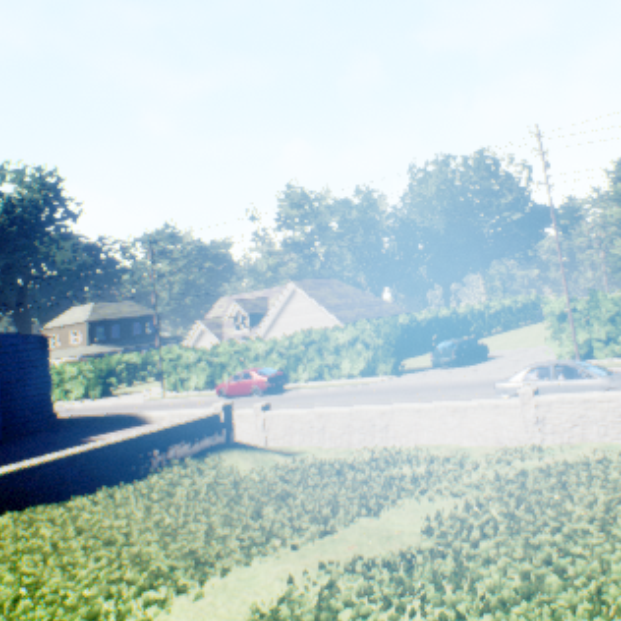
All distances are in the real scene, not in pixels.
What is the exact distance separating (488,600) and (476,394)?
20.9 metres

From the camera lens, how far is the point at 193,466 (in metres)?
17.6

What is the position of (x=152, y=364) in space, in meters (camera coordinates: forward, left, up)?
(76.12, 16.80, -5.47)

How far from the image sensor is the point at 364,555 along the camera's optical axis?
8.53m

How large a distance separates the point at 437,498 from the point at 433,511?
1.10m

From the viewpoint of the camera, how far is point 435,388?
100 feet

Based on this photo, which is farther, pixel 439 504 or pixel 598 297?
pixel 598 297

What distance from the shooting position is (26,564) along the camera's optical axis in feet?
32.8

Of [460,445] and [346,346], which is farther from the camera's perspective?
[346,346]

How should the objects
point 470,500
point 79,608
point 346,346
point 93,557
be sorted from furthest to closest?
point 346,346 → point 470,500 → point 93,557 → point 79,608

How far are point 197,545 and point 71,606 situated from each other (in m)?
2.18

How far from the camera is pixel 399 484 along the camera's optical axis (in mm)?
12928

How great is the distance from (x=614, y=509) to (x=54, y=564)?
7748 mm

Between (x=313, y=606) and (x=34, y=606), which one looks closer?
(x=313, y=606)

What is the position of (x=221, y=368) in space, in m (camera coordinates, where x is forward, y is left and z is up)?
(48.84, 5.99, -3.91)

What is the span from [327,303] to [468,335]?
15.8 meters

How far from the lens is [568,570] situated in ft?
23.0

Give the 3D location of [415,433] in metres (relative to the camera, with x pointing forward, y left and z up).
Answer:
(18.81, -3.24, -3.51)

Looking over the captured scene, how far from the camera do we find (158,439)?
18793mm

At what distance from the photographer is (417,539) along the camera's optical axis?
908cm

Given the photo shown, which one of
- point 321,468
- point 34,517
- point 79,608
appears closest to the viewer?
point 79,608

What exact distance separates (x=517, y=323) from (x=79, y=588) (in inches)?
2723

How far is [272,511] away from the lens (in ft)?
39.3
